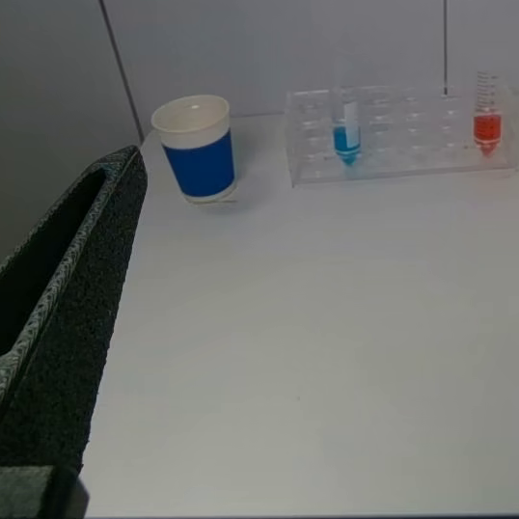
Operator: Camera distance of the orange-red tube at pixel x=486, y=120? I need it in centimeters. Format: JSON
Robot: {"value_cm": 65.5}
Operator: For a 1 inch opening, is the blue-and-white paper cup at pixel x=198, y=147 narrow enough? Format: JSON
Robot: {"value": false}
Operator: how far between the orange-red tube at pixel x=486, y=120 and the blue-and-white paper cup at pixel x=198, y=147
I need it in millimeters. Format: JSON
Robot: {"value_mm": 297}
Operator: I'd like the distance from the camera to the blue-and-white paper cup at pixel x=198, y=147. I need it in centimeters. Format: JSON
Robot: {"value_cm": 60.1}
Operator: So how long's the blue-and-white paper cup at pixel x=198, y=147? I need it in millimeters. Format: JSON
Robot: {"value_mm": 112}
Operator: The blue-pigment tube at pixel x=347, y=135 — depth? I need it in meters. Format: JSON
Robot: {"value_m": 0.640}
